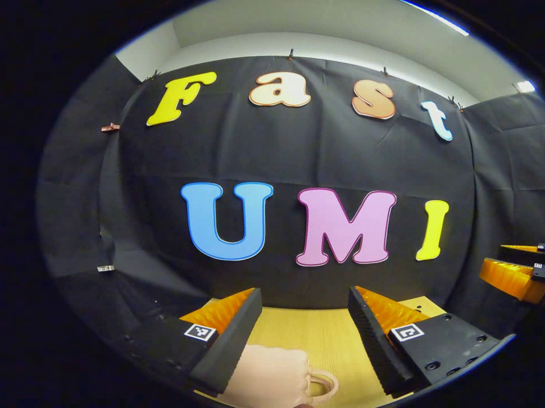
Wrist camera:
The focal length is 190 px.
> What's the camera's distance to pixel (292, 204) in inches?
About 24.3 inches
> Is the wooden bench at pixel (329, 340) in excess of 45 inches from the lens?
No
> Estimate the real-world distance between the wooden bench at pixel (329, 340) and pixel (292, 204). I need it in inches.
About 23.4 inches
